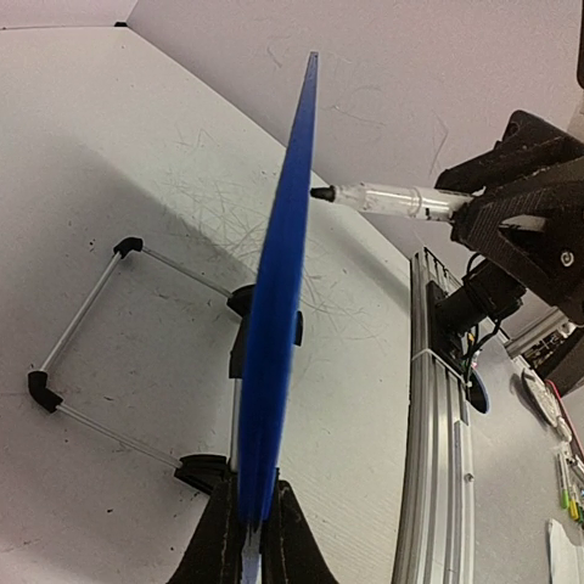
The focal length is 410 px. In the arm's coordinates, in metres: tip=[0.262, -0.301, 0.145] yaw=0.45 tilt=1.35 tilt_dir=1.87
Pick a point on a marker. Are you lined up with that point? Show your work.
Marker: at (425, 203)
Spot straight below the gripper: (101, 559)
Offset right in the picture ~ 0.021 m
Offset up in the picture ~ 0.070 m
Picture right, in the arm's axes = (cos(yaw), sin(yaw)) = (cos(0.45), sin(0.45)) = (0.900, 0.435)
Picture up, in the arm's axes = (-sin(yaw), cos(yaw)) = (-0.435, 0.900)
Move = offset right * picture right + offset up * picture up = 0.021 * (0.900, 0.435) + 0.070 * (-0.435, 0.900) = (-0.012, 0.072) m
Target = tip + move = (0.262, -0.301) + (-0.012, 0.072) = (0.250, -0.229) m
Distance to move = sqrt((-0.012)**2 + 0.072**2) = 0.073 m
Lined up (within 0.02 m)? 0.073 >= 0.02, so no
